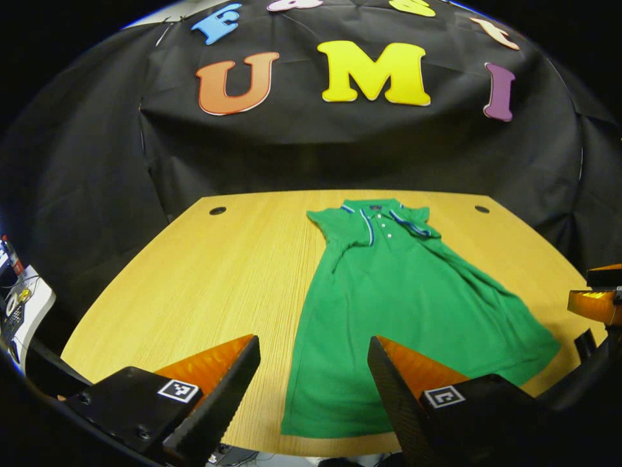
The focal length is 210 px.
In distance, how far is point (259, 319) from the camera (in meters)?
0.26

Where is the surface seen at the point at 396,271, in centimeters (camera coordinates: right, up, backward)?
(14.3, -7.2, -32.3)

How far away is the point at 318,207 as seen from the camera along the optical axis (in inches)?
20.83

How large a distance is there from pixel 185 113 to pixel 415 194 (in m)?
0.81

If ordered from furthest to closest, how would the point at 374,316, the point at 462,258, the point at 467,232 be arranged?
1. the point at 467,232
2. the point at 462,258
3. the point at 374,316

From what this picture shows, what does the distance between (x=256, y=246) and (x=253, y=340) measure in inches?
11.97

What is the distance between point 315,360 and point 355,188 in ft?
1.84

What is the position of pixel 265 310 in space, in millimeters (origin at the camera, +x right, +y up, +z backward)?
(-66, -126, -277)

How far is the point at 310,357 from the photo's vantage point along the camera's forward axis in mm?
212

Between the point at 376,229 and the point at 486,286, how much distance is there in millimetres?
261

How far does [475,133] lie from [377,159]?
36.5cm

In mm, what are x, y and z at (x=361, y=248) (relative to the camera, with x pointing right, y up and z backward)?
(96, -31, -381)

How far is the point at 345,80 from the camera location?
0.43m

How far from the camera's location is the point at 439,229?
40.0 cm

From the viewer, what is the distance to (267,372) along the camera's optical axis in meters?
0.19

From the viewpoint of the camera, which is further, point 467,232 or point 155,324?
point 467,232

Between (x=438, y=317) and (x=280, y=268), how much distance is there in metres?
0.27

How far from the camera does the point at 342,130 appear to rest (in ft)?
1.72

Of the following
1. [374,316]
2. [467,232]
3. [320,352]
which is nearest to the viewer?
[320,352]

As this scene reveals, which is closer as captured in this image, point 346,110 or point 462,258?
point 462,258

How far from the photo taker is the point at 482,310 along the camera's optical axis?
0.22m

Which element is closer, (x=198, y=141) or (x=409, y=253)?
(x=409, y=253)

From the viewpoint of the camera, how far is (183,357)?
19.5 cm
